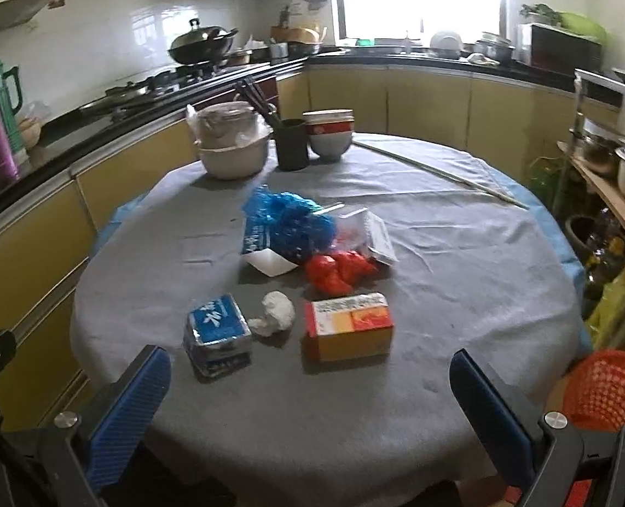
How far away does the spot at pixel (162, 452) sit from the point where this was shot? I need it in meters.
0.282 meters
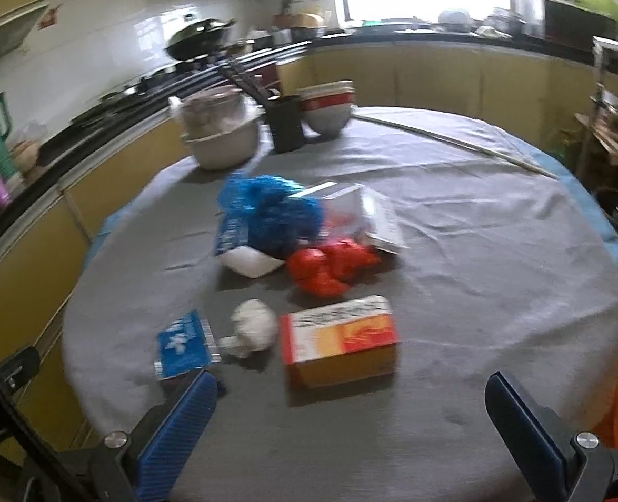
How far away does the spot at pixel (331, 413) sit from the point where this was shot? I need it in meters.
0.226 meters
